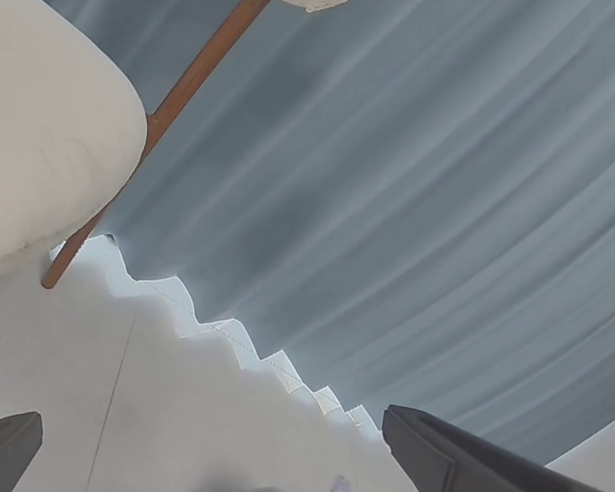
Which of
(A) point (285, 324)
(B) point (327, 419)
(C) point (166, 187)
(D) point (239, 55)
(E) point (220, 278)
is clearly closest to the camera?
(D) point (239, 55)

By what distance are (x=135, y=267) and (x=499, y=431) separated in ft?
5.040

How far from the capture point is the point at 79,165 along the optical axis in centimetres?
18.4

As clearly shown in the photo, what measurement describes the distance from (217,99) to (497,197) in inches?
23.96

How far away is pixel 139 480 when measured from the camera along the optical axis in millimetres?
501

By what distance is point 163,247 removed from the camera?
709 mm

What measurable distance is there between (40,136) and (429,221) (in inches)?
30.83

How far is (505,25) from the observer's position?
23.97 inches

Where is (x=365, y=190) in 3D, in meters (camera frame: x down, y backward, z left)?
(-0.104, -0.711, -0.111)

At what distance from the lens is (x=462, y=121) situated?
653mm

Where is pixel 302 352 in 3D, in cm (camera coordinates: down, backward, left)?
(30.7, -106.1, 0.7)

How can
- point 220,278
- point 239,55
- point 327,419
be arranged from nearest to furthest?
point 239,55, point 220,278, point 327,419

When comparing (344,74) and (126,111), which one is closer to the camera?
(126,111)

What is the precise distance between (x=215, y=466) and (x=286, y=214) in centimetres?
53.4

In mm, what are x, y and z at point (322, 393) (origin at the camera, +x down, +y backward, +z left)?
(470, -1157, -62)

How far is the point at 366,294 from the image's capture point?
2.832 feet

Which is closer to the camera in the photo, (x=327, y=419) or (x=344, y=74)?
(x=344, y=74)

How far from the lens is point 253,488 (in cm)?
69.4

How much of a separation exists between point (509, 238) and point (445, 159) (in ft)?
0.877

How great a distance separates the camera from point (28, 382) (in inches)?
17.27

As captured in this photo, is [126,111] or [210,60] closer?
[126,111]

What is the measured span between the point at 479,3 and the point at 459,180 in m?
0.361

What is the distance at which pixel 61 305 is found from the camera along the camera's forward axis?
57.5 cm
